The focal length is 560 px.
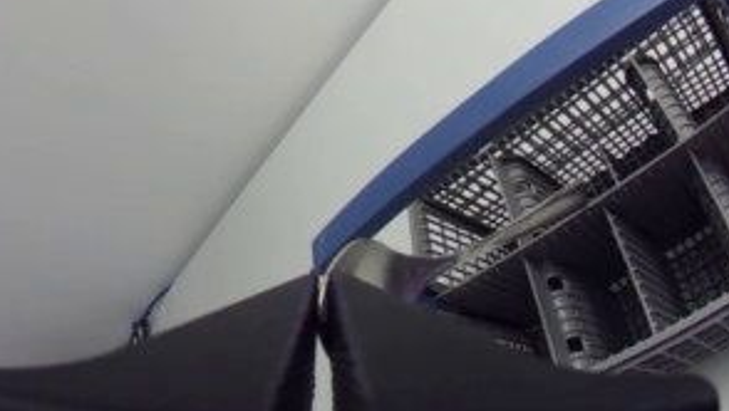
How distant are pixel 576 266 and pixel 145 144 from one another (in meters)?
0.573

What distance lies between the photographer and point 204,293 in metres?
0.757

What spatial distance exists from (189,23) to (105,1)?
0.341 ft

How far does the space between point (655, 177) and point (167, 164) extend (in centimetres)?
62.8

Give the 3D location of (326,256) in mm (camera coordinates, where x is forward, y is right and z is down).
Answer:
(240, -16, 22)

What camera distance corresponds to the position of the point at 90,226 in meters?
0.746

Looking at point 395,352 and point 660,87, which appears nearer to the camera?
point 395,352

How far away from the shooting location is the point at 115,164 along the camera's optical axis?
69.5cm

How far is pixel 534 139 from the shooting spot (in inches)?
12.52

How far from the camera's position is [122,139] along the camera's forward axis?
0.675 metres

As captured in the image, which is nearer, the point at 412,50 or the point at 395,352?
the point at 395,352

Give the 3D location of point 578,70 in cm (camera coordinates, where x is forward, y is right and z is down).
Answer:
(16.9, 7.0, -4.2)

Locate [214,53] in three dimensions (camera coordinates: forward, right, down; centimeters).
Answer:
(64.2, -18.0, -18.2)

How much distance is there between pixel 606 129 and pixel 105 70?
552 millimetres

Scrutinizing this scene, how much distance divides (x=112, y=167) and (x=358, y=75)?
0.348 metres

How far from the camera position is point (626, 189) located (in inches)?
9.64

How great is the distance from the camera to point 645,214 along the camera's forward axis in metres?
0.267

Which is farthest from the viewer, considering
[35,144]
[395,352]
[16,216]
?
[16,216]

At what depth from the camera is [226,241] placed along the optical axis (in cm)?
76.1

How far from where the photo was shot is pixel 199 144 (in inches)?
28.34

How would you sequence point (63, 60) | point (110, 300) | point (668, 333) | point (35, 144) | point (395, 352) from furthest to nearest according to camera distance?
point (110, 300) → point (35, 144) → point (63, 60) → point (668, 333) → point (395, 352)

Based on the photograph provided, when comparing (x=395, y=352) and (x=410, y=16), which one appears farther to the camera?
(x=410, y=16)

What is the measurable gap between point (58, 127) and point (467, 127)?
24.03 inches
